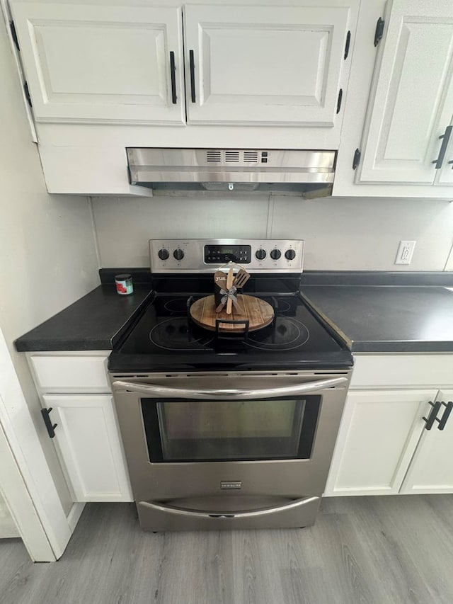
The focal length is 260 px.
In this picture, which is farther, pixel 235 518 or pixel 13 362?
pixel 235 518

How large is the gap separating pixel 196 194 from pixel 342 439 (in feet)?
4.35

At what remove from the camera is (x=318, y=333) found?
100 cm

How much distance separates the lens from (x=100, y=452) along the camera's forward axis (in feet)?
3.45

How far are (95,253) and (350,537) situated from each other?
6.18 ft

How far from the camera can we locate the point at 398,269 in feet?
4.86

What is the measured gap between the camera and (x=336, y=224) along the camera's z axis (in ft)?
4.65

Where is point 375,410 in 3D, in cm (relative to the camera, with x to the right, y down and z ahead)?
(59, 43, 102)

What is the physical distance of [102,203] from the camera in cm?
134

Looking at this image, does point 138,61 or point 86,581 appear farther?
point 86,581

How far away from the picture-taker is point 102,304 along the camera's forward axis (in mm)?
1179

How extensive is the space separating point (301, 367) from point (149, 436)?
61 cm

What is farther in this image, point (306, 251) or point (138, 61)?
point (306, 251)

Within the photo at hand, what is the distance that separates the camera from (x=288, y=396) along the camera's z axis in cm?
90

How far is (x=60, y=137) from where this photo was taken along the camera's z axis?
0.93m

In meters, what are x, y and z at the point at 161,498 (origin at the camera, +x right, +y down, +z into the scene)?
(-0.28, 0.83, 1.08)

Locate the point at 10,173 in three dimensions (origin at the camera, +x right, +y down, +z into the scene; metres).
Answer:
(-0.70, -0.42, 0.83)

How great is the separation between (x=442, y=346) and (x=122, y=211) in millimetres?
1538

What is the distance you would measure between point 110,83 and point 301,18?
0.67 meters

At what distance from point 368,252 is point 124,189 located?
130 centimetres

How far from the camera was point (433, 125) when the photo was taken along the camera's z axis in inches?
37.9
